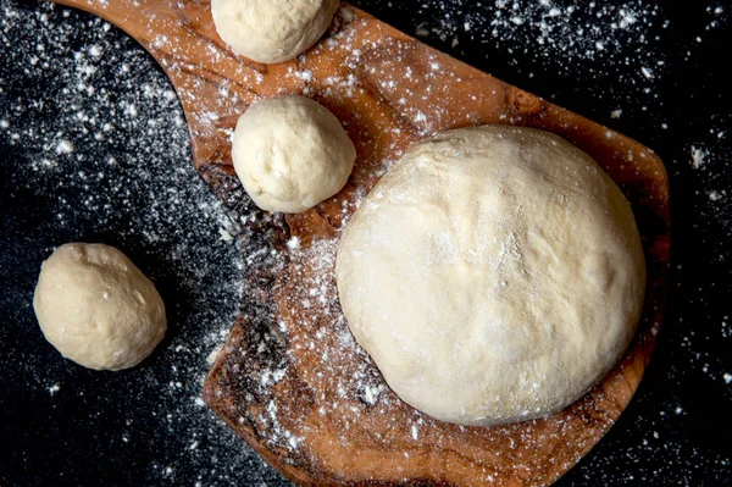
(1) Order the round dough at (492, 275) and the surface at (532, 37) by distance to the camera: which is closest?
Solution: round dough at (492, 275)
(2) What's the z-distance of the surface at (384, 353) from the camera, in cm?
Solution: 57.3
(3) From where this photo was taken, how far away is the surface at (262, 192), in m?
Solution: 0.582
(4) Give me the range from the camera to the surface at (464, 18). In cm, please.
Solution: 66.0
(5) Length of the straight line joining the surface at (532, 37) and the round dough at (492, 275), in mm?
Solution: 187
